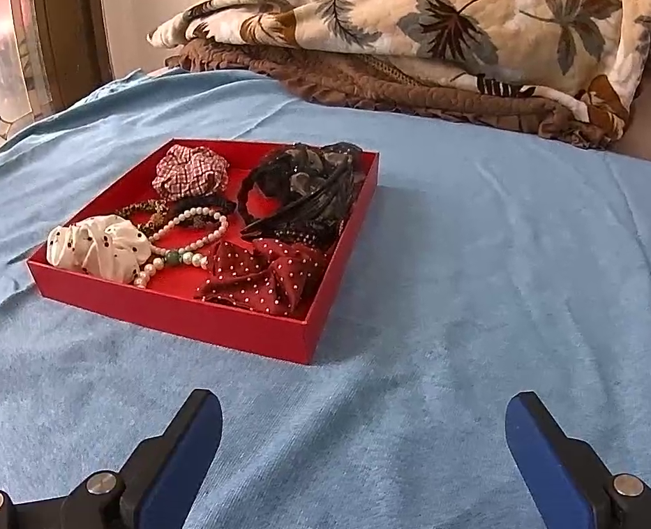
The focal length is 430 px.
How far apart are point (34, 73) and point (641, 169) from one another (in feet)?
4.501

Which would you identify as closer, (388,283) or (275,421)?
(275,421)

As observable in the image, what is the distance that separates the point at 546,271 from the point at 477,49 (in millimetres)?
360

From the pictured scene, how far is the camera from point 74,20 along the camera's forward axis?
0.945m

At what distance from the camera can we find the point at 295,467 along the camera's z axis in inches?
7.51

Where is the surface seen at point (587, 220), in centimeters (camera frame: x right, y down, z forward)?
(25.7, -4.6, 36.6)

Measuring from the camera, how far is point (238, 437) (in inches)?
8.15

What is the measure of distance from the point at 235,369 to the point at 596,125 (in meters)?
0.591

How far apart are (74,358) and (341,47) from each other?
1.807ft

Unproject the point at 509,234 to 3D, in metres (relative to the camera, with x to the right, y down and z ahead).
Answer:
(0.160, -0.027, 0.351)

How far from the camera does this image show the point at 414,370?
24.1 centimetres

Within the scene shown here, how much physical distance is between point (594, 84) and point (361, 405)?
58.3 centimetres

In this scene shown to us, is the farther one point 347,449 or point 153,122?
point 153,122

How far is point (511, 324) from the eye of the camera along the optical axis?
0.880 ft

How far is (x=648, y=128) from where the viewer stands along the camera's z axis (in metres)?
0.504

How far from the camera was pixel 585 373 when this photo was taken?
228mm

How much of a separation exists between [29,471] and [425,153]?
48.8cm

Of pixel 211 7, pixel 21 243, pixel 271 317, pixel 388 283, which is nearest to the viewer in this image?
pixel 271 317

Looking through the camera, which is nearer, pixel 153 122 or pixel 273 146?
pixel 273 146

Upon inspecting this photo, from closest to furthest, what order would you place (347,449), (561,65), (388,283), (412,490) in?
1. (412,490)
2. (347,449)
3. (388,283)
4. (561,65)

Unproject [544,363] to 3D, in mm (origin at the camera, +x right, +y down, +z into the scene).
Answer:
(136, 62, 239)

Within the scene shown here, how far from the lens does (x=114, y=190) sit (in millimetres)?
372

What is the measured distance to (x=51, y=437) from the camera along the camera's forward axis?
201 millimetres
